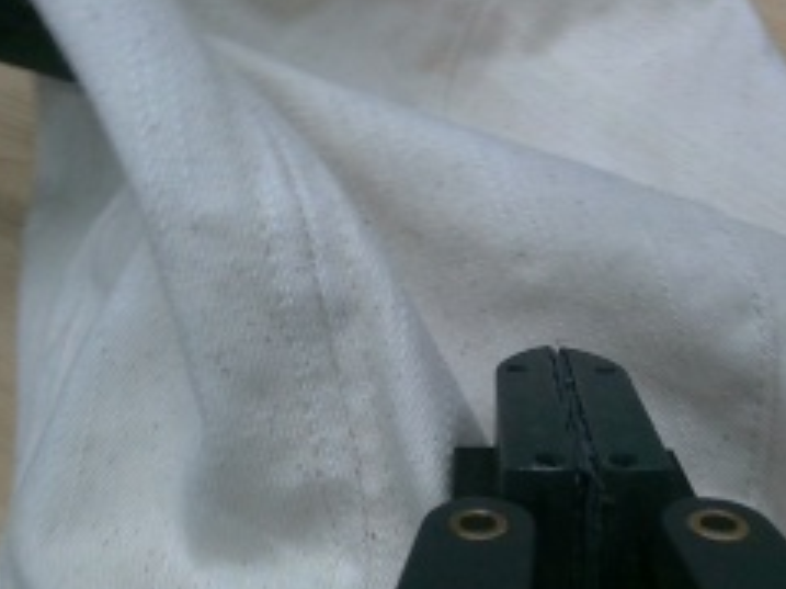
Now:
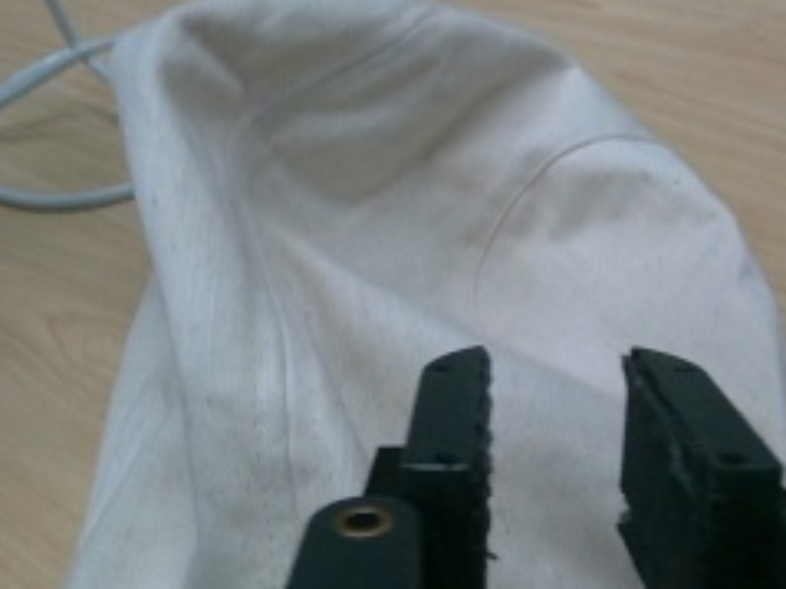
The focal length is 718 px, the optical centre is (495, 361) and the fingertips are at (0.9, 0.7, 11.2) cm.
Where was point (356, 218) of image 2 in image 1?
[297, 40]
